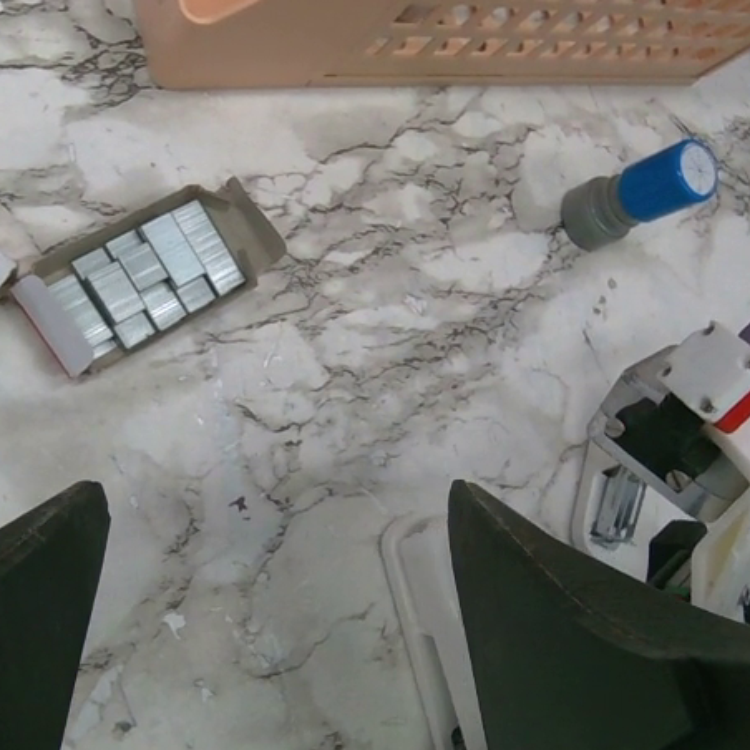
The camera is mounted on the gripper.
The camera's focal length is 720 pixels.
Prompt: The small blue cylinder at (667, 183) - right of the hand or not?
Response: Yes.

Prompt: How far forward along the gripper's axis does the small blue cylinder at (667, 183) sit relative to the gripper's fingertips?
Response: 181mm.

